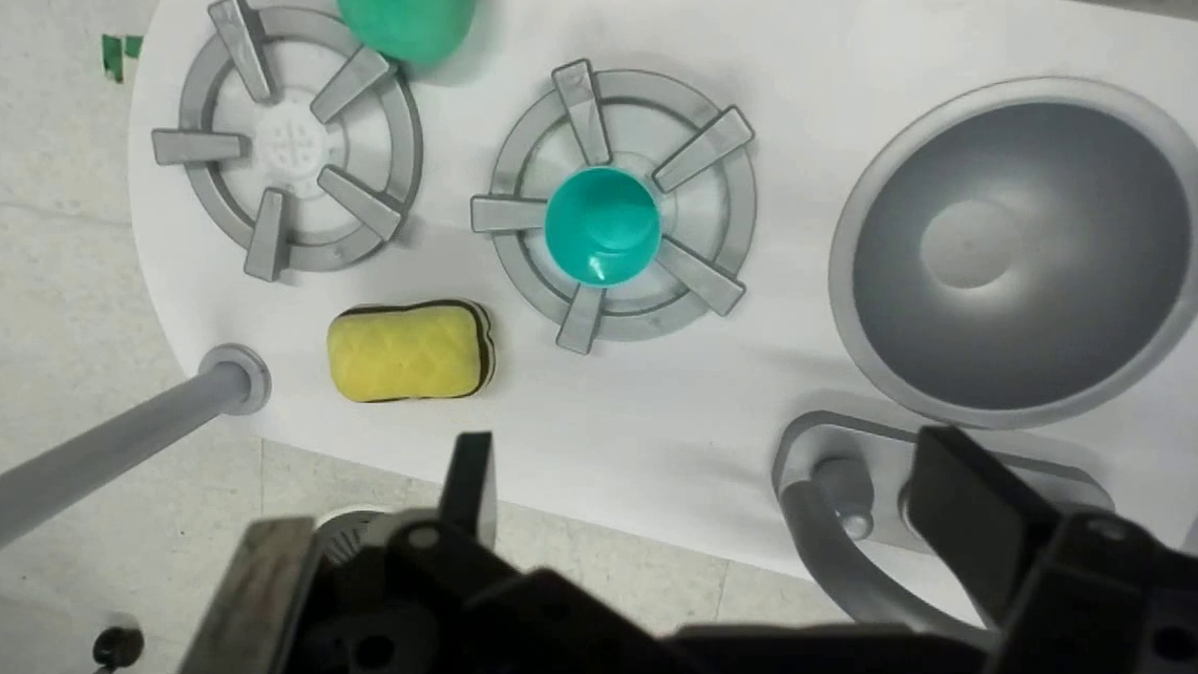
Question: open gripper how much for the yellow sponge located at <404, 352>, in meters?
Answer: About 0.053 meters.

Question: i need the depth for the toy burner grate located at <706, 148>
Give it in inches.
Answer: 15.2 inches.

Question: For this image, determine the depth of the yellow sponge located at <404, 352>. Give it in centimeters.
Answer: Its depth is about 43.0 centimeters.

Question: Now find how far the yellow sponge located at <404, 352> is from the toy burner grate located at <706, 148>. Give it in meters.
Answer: The distance is about 0.194 meters.

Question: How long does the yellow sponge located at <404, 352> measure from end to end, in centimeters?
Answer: That's around 9.5 centimeters.

